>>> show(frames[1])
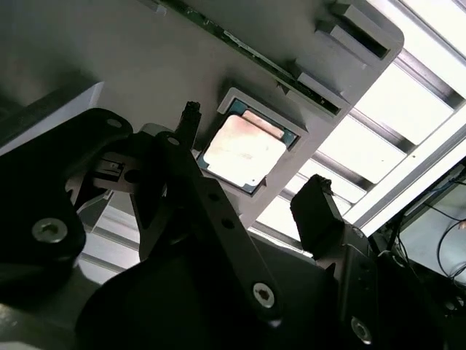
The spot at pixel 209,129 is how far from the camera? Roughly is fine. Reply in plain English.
It's about 19 centimetres away.
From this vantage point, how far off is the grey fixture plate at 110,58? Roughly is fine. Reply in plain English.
The depth is 17 centimetres.
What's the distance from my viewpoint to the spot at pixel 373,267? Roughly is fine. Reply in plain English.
9 centimetres, roughly.
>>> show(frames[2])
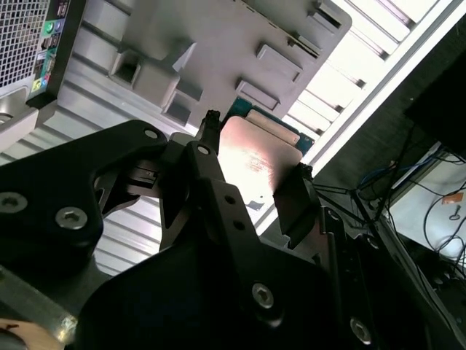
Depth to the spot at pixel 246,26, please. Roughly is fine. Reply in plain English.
Close to 33 centimetres.
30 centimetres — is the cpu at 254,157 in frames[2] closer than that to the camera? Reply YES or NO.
YES
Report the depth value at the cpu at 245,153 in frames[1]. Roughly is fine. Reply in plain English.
Looks like 19 centimetres.
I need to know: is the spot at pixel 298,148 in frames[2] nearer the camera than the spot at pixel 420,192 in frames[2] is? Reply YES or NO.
YES
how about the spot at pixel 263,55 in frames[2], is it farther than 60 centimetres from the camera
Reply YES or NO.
NO
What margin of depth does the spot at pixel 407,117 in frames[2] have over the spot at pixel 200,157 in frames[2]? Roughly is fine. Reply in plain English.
Something like 114 centimetres.
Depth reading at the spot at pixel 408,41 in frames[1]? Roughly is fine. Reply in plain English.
Maybe 17 centimetres.
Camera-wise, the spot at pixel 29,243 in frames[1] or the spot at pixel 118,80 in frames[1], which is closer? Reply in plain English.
Closer: the spot at pixel 29,243 in frames[1]
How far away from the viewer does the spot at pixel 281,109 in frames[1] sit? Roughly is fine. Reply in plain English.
18 centimetres, roughly.
